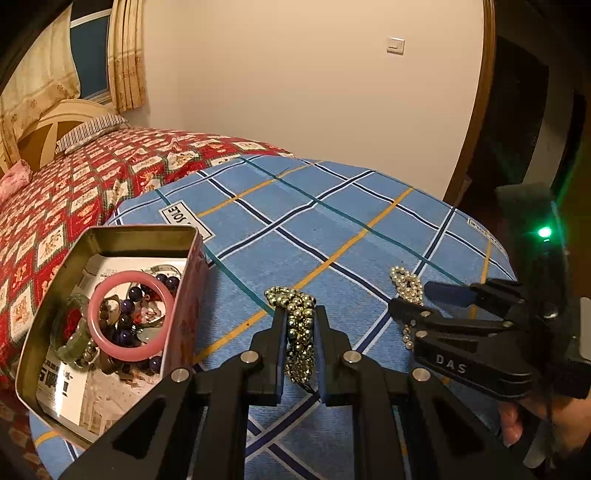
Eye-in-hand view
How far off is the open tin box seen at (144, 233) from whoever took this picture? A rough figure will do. 19cm
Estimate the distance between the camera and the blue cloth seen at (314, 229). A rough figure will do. 26cm
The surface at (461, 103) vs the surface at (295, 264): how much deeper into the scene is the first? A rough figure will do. 46cm
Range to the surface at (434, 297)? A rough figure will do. 19cm
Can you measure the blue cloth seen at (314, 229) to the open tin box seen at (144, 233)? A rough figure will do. 19cm
